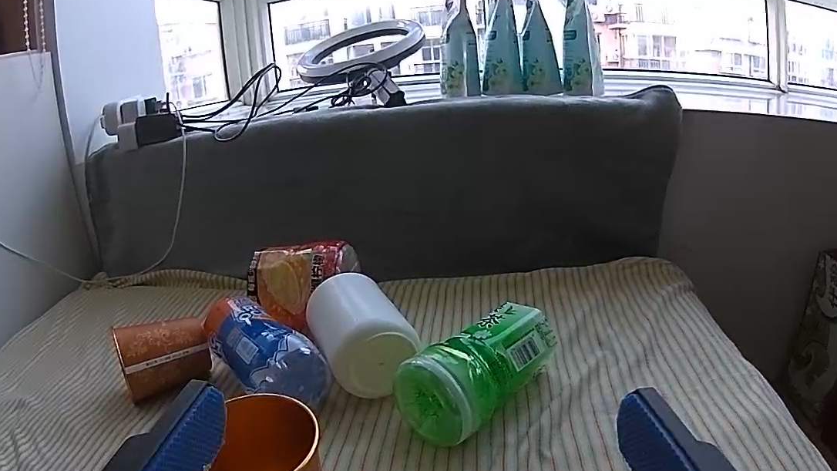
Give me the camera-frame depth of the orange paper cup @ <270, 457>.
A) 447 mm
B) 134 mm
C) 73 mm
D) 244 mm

D)

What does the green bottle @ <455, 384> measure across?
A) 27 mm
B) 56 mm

B)

